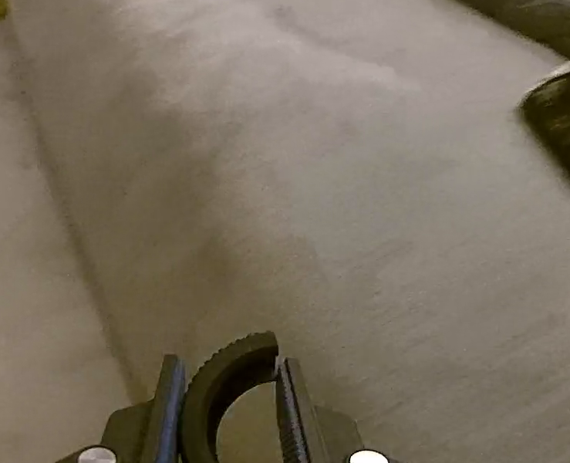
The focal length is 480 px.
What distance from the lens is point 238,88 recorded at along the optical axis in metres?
0.257

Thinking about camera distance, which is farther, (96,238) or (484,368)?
(96,238)

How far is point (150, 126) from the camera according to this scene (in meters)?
0.287

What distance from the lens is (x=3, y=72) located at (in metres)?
0.886

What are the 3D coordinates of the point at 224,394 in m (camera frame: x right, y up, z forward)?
(-0.014, -0.040, 0.111)

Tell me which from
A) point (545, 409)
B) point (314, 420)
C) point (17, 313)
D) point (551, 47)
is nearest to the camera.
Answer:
point (314, 420)

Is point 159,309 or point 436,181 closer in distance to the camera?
point 436,181

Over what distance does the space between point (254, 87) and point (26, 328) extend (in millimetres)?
491

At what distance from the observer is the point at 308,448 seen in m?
0.084

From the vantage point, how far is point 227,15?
0.302 metres

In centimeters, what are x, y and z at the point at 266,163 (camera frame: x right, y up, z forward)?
(-0.9, 3.3, 22.9)

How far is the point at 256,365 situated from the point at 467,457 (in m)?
0.095

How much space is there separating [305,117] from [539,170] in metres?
0.139

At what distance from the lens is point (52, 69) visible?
523 mm

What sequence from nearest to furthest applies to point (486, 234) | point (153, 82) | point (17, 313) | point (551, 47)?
1. point (486, 234)
2. point (153, 82)
3. point (551, 47)
4. point (17, 313)

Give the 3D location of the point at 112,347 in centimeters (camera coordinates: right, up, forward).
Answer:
(-21.9, -14.9, 56.7)

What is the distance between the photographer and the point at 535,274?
0.192 metres

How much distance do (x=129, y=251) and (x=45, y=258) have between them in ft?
1.211

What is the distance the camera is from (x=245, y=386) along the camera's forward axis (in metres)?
0.115

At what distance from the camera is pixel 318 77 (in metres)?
0.262

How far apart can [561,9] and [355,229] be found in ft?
1.208

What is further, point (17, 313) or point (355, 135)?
point (17, 313)

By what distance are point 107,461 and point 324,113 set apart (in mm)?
205
